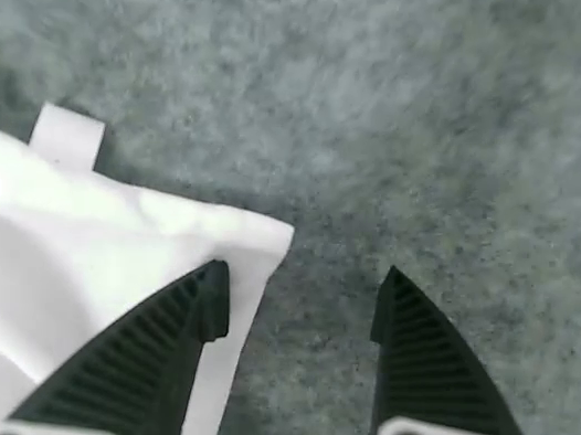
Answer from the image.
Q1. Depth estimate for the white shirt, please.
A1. roughly 11.3 cm

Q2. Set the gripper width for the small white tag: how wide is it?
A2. roughly 1.5 cm

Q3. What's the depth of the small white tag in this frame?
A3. roughly 11.3 cm

